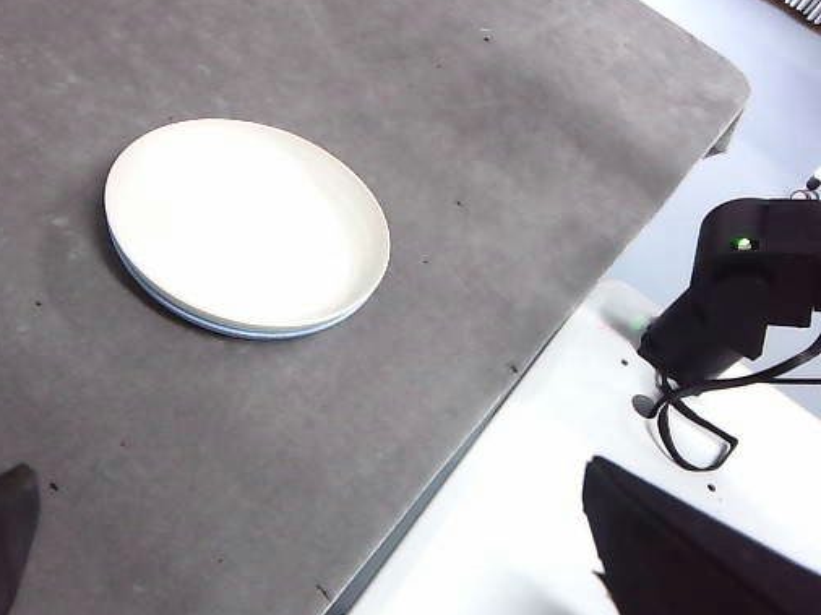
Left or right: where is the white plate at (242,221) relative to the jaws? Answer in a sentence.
Compared with the jaws, the white plate at (242,221) is off to the left.
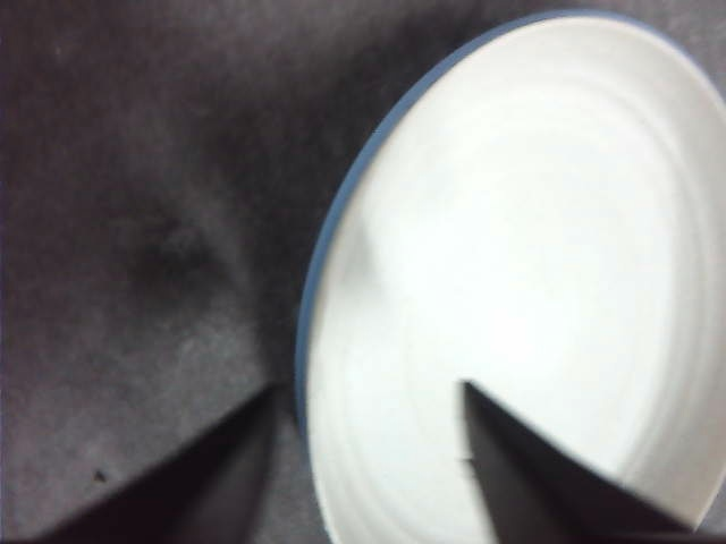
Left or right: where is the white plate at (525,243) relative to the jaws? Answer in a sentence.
Compared with the jaws, the white plate at (525,243) is off to the right.
